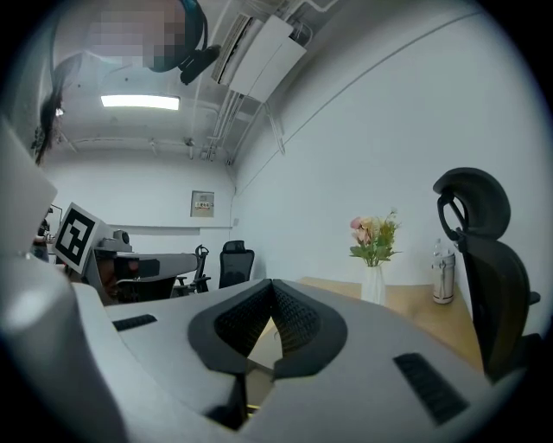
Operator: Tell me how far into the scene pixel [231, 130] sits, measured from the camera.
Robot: Roughly 7 ft.
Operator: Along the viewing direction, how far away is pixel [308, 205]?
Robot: Close to 4 ft.
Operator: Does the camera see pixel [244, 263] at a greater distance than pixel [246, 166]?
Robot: no
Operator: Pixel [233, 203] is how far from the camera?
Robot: I'd say 9 ft.
